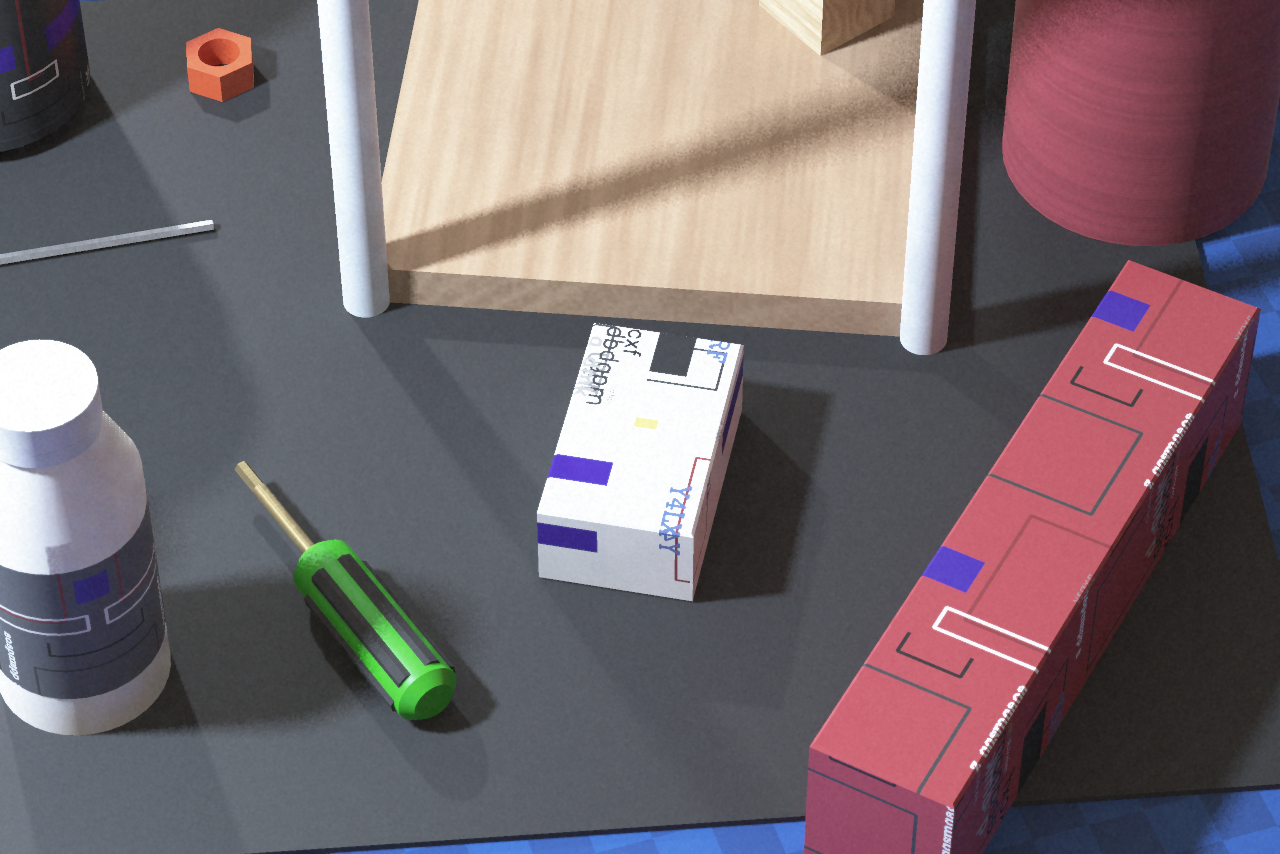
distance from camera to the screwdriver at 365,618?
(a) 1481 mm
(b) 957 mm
(b) 957 mm
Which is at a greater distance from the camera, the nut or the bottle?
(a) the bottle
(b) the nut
(b) the nut
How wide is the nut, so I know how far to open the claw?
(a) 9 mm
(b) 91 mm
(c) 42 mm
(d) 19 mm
(d) 19 mm
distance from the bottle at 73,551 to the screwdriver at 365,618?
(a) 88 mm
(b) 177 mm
(a) 88 mm
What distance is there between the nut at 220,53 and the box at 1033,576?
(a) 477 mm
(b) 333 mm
(b) 333 mm
